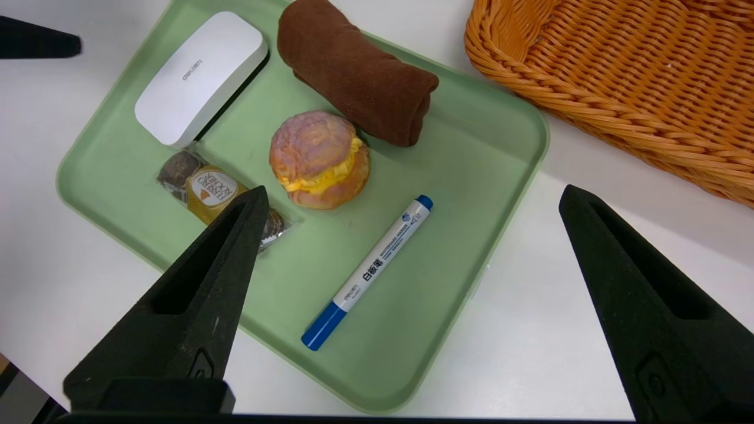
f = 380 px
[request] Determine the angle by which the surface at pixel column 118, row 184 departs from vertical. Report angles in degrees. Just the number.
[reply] 90
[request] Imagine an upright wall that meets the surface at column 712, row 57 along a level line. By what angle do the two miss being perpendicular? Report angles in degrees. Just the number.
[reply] 1
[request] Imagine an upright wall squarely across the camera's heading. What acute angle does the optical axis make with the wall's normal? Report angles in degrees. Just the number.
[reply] 75
